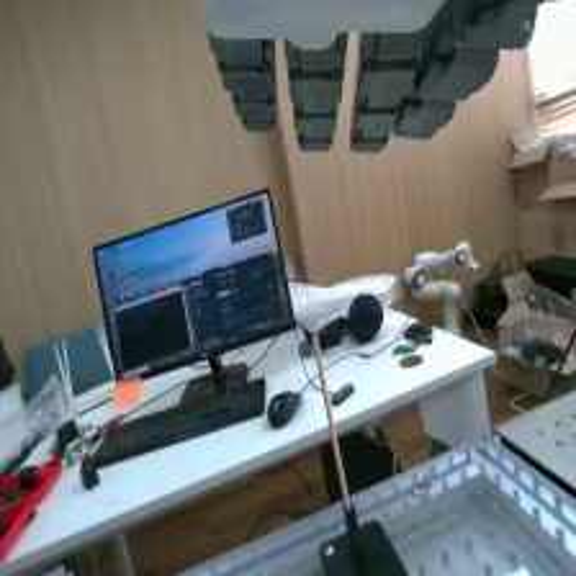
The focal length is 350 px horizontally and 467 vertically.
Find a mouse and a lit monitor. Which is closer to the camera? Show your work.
Mouse: pixel (284, 410), depth ≈ 77.9 cm
Lit monitor: pixel (196, 284), depth ≈ 105.4 cm
Compare the depths: 77.9 < 105.4
Answer: mouse
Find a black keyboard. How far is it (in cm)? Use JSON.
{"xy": [178, 423], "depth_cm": 89.8}
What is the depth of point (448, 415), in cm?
81.1
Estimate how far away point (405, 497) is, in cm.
40.8
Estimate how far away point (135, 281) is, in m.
1.05
